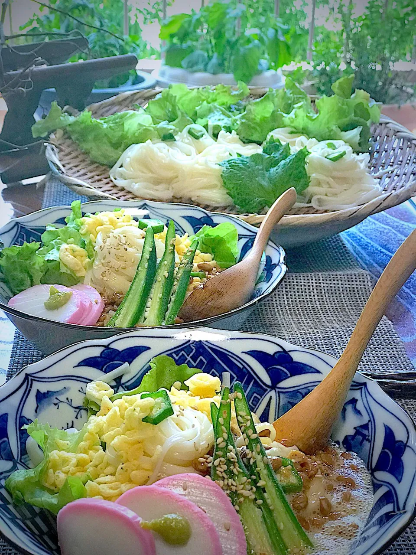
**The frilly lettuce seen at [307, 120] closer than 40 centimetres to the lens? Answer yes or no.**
No

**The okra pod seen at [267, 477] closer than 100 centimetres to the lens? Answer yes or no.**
Yes

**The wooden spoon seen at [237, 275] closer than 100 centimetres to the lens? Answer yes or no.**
Yes

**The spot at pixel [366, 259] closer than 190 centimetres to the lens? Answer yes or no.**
Yes

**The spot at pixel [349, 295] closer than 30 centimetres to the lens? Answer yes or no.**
No

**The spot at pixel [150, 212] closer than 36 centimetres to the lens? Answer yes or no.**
No

